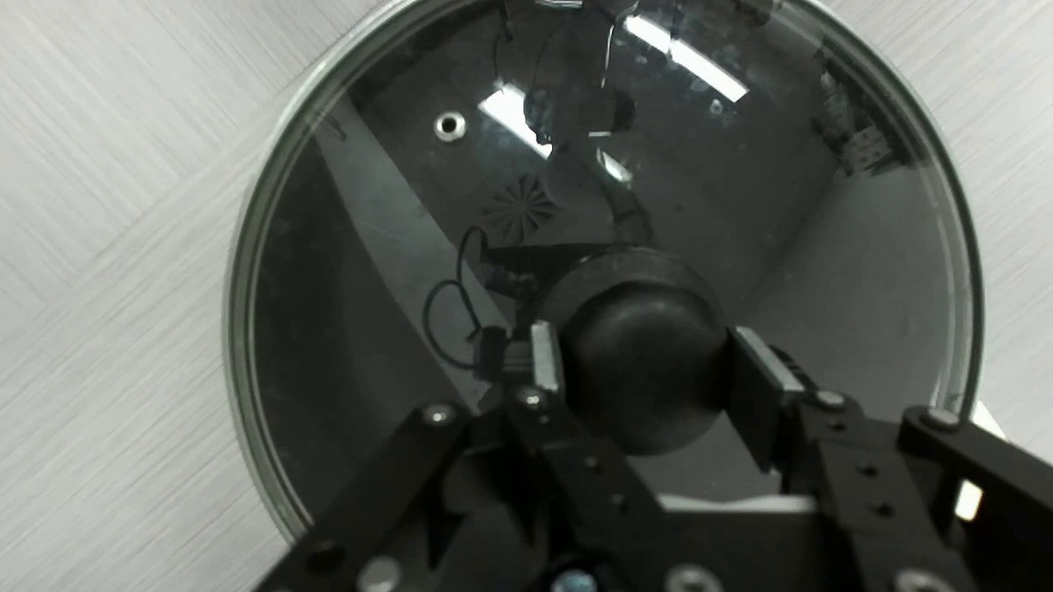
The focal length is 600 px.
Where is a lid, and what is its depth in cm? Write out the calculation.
Position in the image: (703, 132)
Endpoints: (229, 290), (946, 155)
Size in pixels = √((946 - 229)² + (290 - 155)²) = 730 px
Real size ≈ 25.0 cm
Distance = focal length × real size / size in pixels = 600 × 25.0 / 730 = 20.5 cm
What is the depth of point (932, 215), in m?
0.212
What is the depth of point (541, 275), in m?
0.211
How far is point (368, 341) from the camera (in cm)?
21.2
